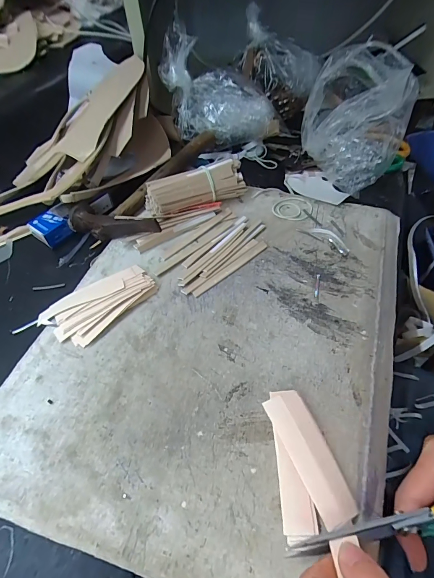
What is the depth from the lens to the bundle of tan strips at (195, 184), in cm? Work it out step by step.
Edges: (145, 202), (242, 176)
Physical size parallel to the image plane ~ 12.4 cm
Apparent size = sqrt((242 - 145)**2 + (202 - 176)**2) = 100 px
Focal length ~ 330 px
Distance from the camera = focal length * physical size / apparent size = 330 * 12.4 / 100 = 40.9 cm
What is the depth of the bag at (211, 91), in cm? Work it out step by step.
Edges: (164, 36), (277, 134)
Physical size parallel to the image plane ~ 22.2 cm
Apparent size = sqrt((277 - 164)**2 + (134 - 36)**2) = 150 px
Distance from the camera = focal length * physical size / apparent size = 330 * 22.2 / 150 = 48.8 cm
